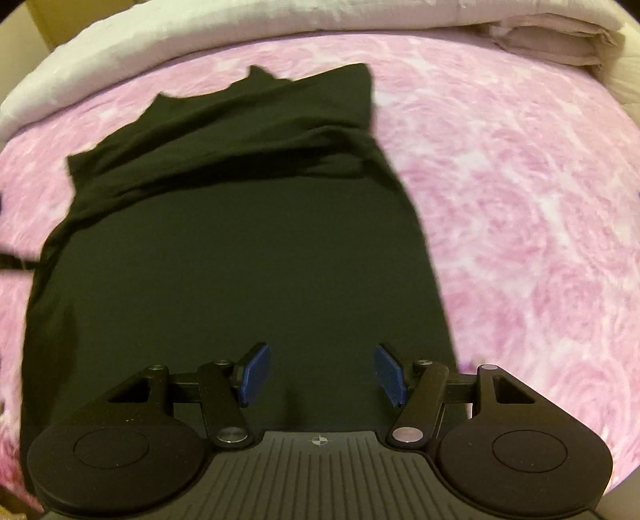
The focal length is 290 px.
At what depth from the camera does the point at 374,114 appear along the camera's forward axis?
33.5 cm

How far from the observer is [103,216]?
302mm

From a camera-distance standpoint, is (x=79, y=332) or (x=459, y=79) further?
(x=459, y=79)

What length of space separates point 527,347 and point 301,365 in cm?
19.1

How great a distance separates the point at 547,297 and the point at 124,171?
1.620ft

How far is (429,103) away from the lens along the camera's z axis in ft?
1.119

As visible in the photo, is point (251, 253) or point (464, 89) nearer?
point (251, 253)

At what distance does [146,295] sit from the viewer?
0.816 feet

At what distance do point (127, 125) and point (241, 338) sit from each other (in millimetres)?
385

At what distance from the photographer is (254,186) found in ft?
0.958

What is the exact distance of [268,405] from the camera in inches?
7.94

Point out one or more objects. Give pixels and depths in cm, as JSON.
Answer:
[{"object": "black garment", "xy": [240, 248], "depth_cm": 26.1}, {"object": "white quilt", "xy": [200, 40], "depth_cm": 44.2}, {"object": "pink rose-patterned blanket", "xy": [520, 200], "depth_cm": 26.3}]

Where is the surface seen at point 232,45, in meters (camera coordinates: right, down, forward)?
(-0.163, -0.468, 0.470)

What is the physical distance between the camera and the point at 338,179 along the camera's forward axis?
28.4 centimetres

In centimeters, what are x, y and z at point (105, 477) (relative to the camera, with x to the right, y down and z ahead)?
(-3.6, 3.6, 3.3)

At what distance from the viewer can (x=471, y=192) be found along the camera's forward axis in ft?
0.893

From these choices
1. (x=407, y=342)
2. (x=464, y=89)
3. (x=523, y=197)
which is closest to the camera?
(x=407, y=342)

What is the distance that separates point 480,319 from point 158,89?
2.019ft
